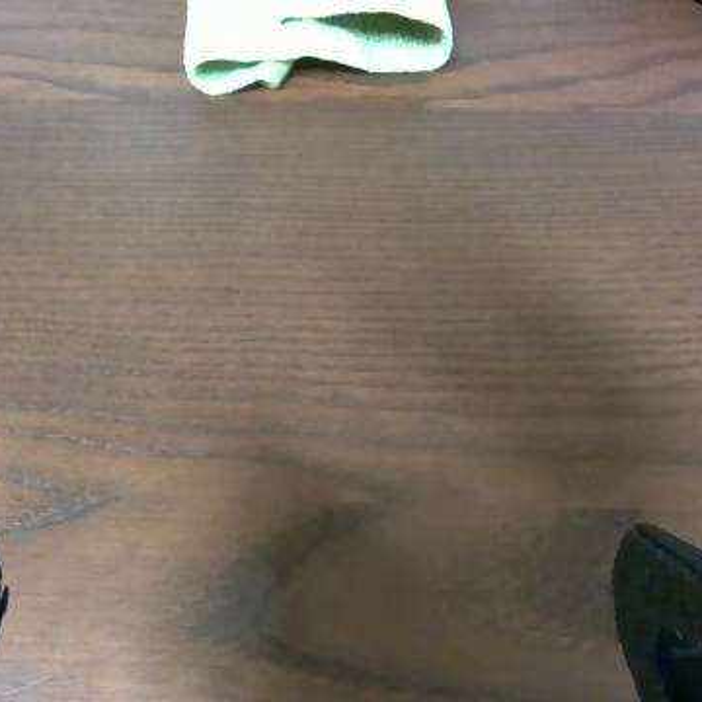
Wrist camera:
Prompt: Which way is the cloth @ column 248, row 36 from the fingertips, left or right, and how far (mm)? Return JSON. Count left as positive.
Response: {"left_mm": 23}

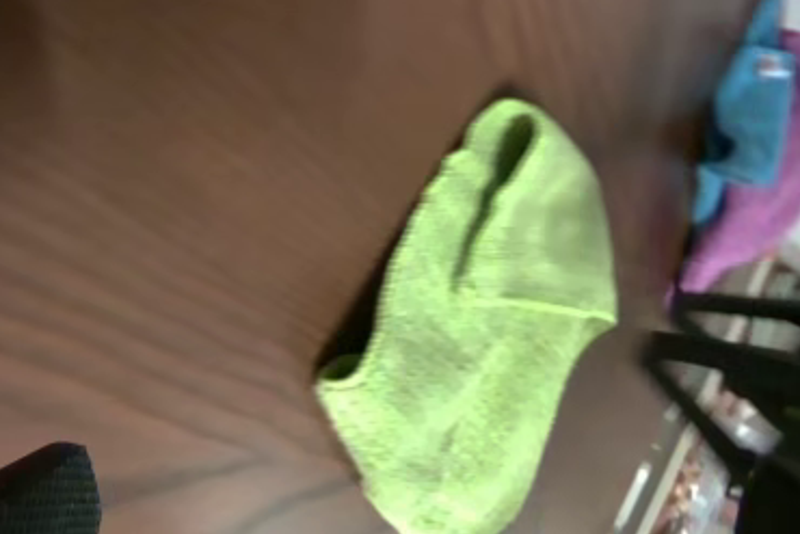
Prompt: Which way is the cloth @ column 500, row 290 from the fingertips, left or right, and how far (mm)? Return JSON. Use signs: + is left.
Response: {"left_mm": -43}

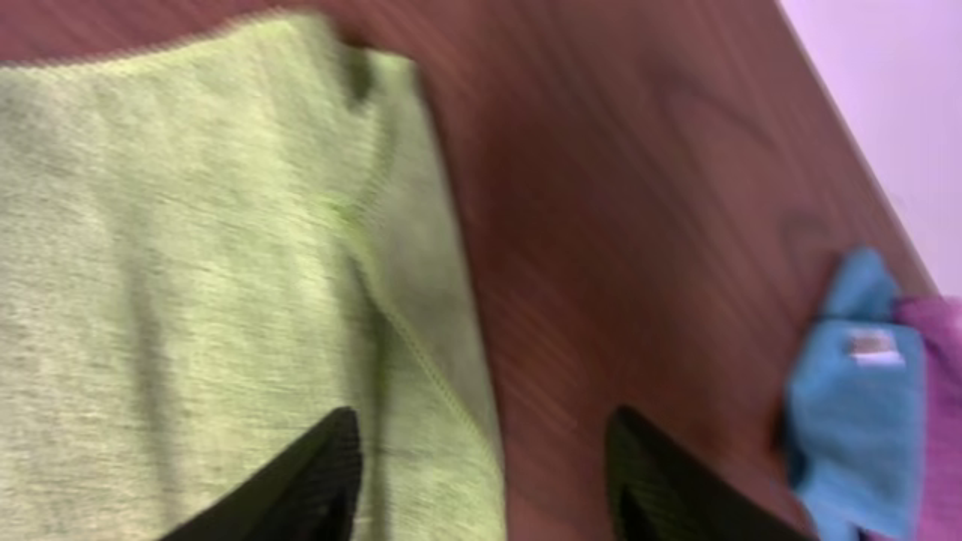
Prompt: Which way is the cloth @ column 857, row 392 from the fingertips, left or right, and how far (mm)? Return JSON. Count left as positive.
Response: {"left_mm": -220}

